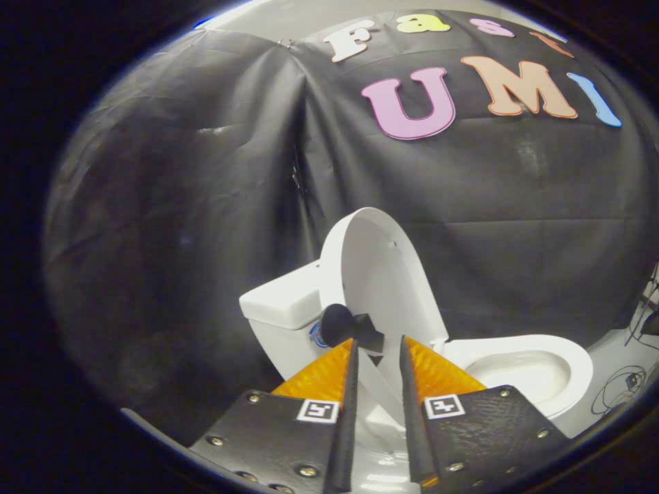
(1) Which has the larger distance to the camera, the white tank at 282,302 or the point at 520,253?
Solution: point at 520,253
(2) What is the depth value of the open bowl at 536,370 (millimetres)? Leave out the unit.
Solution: 261
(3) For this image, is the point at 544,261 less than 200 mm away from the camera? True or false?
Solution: False.
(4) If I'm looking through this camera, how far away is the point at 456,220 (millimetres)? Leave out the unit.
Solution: 622
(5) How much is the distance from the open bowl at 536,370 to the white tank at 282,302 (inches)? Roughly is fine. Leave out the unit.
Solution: 22
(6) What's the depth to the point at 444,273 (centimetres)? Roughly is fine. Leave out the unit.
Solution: 68
